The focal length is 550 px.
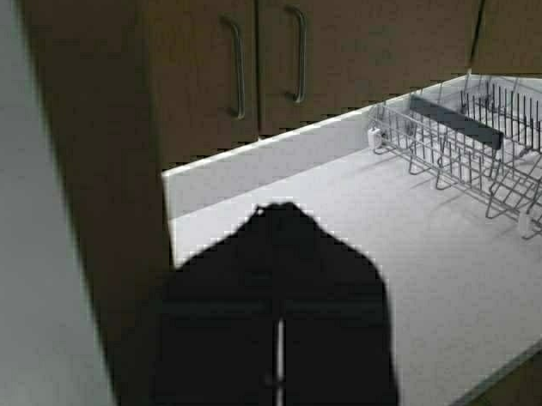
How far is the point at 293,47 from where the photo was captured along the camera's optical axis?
0.798 metres

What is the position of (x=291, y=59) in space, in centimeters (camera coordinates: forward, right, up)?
(80.6, 3.0, 21.1)

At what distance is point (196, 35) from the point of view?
71.6 centimetres

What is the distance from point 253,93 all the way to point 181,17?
6.26 inches

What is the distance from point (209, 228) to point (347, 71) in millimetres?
366

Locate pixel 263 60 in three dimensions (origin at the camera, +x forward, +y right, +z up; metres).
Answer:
(0.782, -0.011, 0.203)

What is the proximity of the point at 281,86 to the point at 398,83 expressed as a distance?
0.246 meters

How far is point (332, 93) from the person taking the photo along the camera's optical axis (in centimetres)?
87.8

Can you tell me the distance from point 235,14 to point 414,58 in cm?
36.4

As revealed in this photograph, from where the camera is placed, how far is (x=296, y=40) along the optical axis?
0.797 meters

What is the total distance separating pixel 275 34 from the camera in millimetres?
772

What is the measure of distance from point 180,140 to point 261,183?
338mm

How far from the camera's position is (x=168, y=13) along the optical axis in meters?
0.684

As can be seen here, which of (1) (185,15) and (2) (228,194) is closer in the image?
(1) (185,15)

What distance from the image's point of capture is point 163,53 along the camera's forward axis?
70.6cm

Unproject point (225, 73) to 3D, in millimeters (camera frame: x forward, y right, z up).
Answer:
(763, -63, 180)

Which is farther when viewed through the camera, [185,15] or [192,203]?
[192,203]

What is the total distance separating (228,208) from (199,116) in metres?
0.293

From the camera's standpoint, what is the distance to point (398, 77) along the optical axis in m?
0.941

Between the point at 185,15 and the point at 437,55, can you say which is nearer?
the point at 185,15

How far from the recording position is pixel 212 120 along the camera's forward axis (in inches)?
31.17
